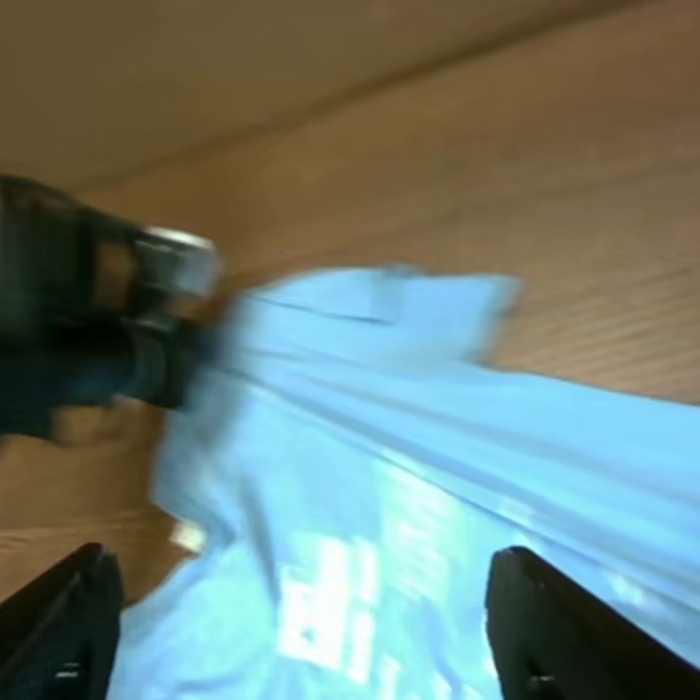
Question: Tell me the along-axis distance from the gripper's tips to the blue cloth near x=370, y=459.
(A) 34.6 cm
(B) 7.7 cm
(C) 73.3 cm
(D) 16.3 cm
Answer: (A)

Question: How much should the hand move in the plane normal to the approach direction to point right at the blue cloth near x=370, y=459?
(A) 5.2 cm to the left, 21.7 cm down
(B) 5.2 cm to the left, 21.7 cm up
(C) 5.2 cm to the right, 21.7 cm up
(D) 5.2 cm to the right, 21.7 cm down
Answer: (D)

